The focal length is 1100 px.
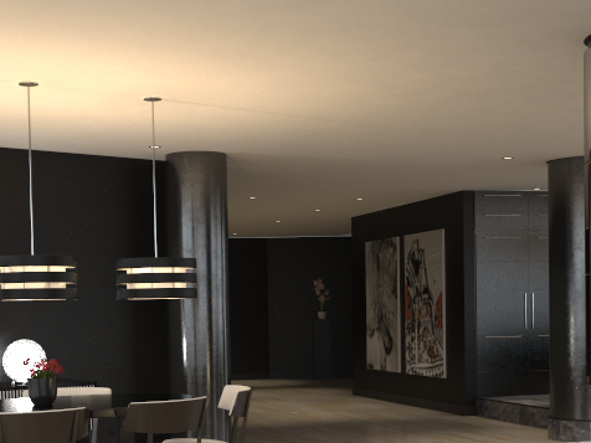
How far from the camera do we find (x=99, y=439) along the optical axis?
956 cm

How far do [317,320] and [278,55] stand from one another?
1493 centimetres

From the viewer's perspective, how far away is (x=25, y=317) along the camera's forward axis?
362 inches

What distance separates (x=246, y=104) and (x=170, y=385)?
318 cm

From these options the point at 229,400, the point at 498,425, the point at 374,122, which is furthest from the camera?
the point at 498,425

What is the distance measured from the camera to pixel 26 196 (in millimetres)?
9315

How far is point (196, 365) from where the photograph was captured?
957 centimetres

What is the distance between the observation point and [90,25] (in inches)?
216

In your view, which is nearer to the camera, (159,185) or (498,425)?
(159,185)

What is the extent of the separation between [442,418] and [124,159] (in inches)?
209

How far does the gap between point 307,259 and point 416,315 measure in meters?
6.82

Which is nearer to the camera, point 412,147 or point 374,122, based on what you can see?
point 374,122

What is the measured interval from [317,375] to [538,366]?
773 centimetres

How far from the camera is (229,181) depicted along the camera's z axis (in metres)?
12.1

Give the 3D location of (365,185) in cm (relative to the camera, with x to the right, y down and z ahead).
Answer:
(80, -40, 1274)

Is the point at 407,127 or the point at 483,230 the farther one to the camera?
the point at 483,230

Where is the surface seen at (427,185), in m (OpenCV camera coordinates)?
(1.52, -0.40, 12.90)

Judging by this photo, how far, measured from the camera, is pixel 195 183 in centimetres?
970

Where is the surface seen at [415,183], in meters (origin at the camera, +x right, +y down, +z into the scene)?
(1.35, -0.42, 12.62)

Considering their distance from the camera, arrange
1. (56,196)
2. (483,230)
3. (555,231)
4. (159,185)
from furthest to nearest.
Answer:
(483,230)
(555,231)
(159,185)
(56,196)

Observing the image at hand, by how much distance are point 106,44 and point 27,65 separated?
67cm

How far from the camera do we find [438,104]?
25.8 feet

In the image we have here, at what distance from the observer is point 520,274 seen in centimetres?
1361
